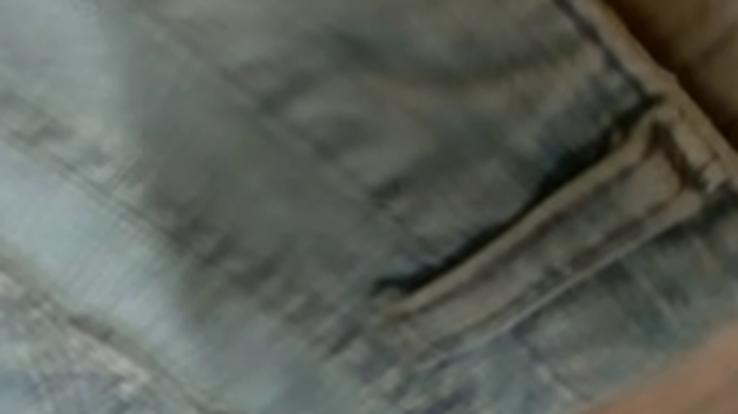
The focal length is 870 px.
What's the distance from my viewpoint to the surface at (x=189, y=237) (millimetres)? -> Maybe 163 millimetres.
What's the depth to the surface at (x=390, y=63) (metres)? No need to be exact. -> The surface at (x=390, y=63) sits about 0.14 metres away.
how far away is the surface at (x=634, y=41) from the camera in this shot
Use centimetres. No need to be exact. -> I'd estimate 13 centimetres.
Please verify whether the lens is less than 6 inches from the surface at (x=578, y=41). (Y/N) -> Y.
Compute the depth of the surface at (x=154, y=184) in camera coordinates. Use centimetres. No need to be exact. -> Looks like 16 centimetres.
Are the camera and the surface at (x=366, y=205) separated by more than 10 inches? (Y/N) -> N.
